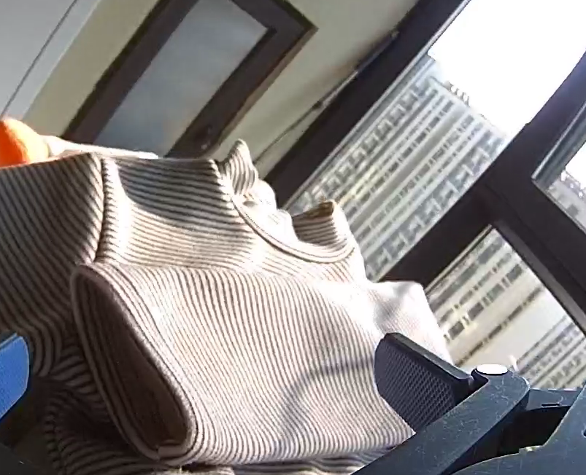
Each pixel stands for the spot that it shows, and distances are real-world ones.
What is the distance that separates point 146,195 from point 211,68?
1425 millimetres

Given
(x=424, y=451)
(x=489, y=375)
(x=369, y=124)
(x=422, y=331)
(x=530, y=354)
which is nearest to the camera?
(x=424, y=451)

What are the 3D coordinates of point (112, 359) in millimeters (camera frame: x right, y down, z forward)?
(-60, 42, 174)

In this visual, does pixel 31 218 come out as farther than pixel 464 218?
No

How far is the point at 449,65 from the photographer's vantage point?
62.42 inches

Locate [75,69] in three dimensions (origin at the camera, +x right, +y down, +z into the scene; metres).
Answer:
(-0.624, -0.491, 1.447)

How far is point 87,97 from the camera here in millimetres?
1519

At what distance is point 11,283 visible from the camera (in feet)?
0.652

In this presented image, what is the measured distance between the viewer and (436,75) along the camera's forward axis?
160.9 cm

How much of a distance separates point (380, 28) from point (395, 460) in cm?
173.1

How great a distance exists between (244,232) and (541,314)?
3.027 ft

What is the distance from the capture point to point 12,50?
51.99 inches

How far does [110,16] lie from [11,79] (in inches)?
13.58

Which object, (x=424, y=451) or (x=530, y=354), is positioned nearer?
(x=424, y=451)

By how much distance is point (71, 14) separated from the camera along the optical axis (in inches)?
52.09

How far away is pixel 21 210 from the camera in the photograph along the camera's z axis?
0.750 ft

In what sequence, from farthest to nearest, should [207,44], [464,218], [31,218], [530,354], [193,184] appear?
[207,44] > [464,218] > [530,354] > [193,184] > [31,218]

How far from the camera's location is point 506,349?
3.495 ft

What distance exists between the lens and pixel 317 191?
1.783m

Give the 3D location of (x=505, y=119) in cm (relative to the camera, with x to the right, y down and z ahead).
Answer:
(55.6, -29.2, 131.4)

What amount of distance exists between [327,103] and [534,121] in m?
0.779

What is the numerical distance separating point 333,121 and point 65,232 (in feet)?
5.198

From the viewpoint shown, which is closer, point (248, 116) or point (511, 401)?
point (511, 401)
